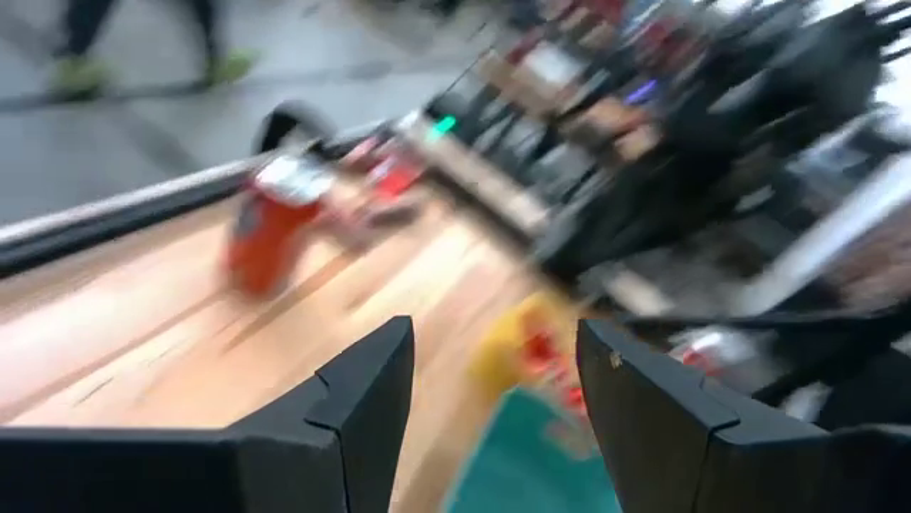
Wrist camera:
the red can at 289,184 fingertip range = 302 mm
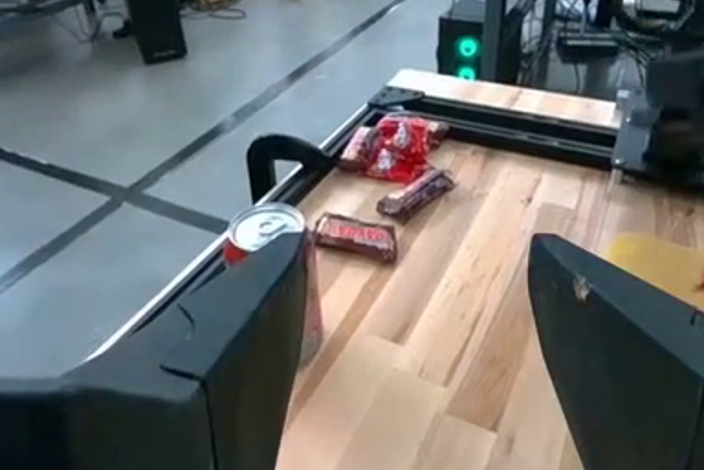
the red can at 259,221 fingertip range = 338 mm
